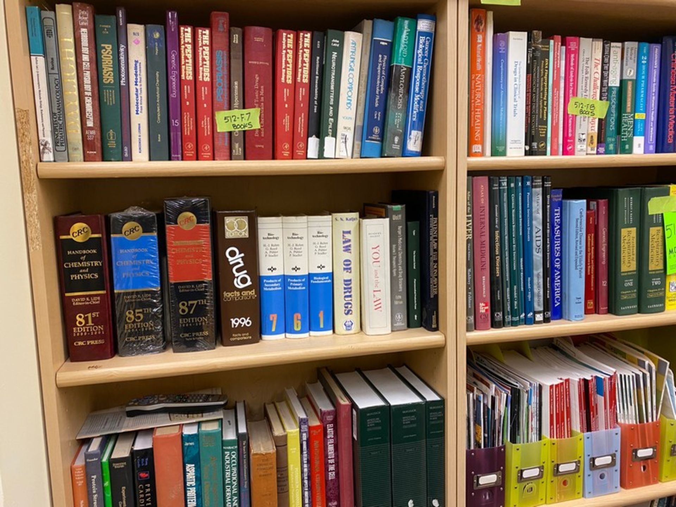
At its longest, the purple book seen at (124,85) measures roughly 26.0 centimeters.
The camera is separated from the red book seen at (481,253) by 142.0 centimeters.
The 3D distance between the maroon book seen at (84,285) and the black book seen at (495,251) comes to 74.0 centimeters.
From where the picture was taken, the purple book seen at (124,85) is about 128.4 centimeters away.
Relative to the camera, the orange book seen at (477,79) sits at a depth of 139.1 centimeters.
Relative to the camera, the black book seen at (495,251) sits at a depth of 143.1 centimeters.
